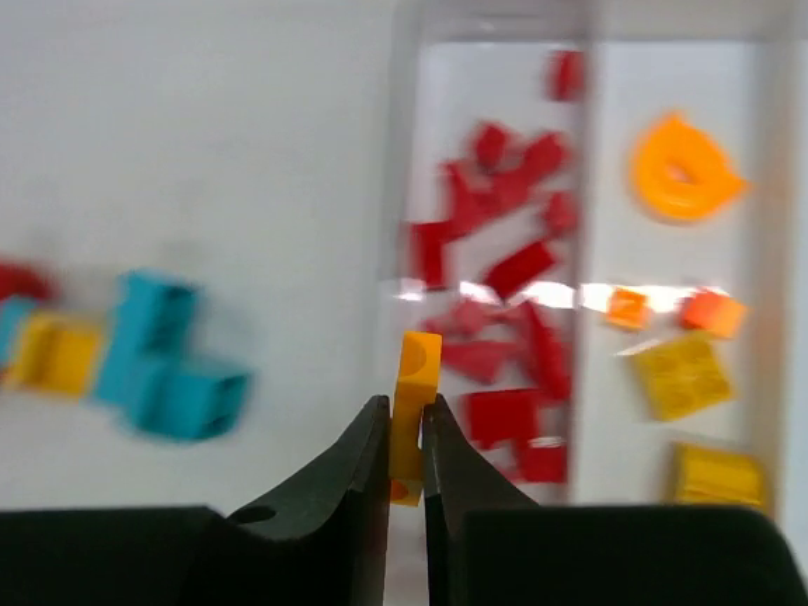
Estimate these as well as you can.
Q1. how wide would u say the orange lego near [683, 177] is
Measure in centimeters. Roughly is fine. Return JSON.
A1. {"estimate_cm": 4}

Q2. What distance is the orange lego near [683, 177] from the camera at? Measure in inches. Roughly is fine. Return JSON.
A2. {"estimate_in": 10}

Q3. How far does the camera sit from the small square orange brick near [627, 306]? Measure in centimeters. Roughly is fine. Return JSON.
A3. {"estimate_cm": 25}

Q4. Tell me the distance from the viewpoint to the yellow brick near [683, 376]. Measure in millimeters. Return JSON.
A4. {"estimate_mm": 229}

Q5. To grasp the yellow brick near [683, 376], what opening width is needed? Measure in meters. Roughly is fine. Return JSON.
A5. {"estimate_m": 0.03}

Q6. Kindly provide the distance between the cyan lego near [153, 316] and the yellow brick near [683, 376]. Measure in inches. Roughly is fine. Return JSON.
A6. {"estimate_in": 9}

